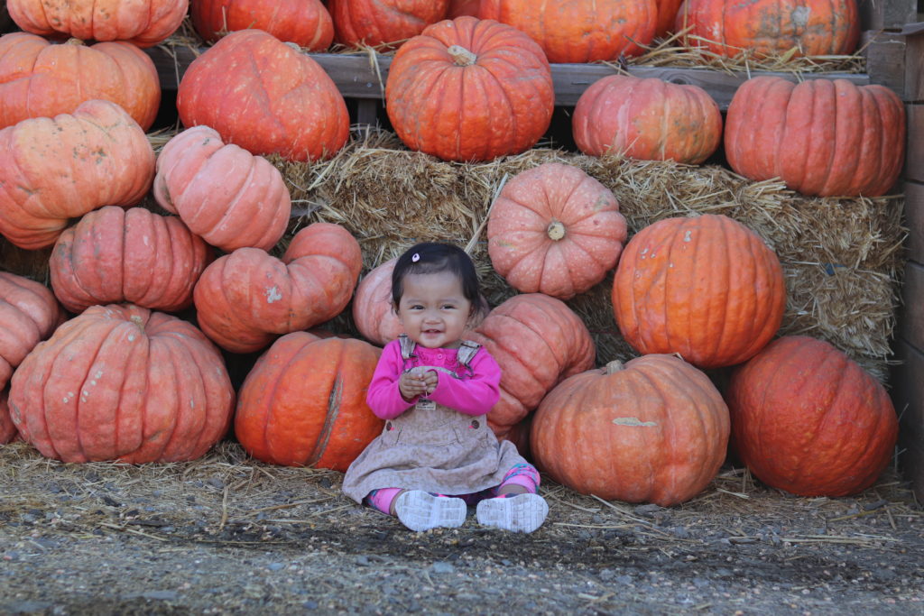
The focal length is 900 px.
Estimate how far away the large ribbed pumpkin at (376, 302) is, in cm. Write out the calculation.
Opposite edges: (378, 266), (383, 345)
True size ≈ 34.4 cm
Apparent size = √((383 − 378)² + (345 − 266)²) = 79 px
Distance from the camera = focal length × true size / apparent size = 900 × 34.4 / 79 = 391.9 cm
